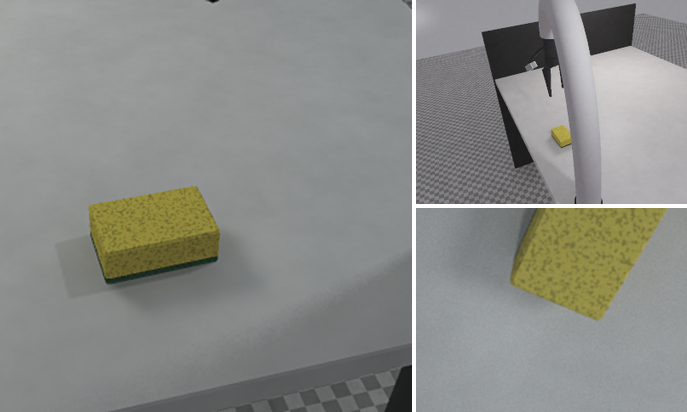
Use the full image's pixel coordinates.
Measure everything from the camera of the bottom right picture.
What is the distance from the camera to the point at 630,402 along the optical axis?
406mm

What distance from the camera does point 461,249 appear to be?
0.345 metres

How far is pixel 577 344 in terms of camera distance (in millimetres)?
380

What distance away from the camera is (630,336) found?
0.375 meters

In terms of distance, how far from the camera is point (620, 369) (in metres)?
0.390

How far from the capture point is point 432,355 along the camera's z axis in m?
0.388
